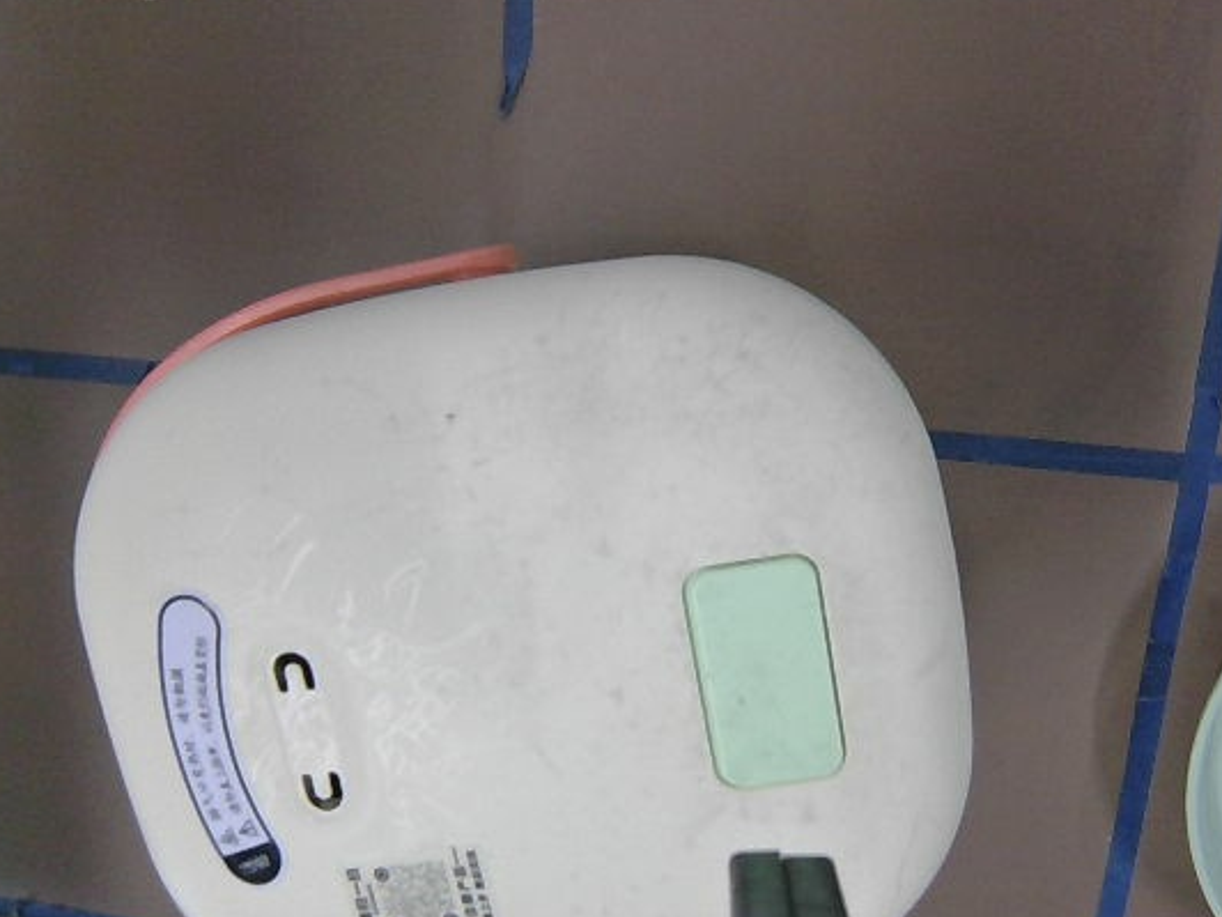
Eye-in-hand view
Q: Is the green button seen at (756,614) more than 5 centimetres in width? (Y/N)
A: N
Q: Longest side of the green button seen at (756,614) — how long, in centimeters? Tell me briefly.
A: Around 4.4 centimetres, longest side.
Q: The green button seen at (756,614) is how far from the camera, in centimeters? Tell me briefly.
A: About 19.8 centimetres.
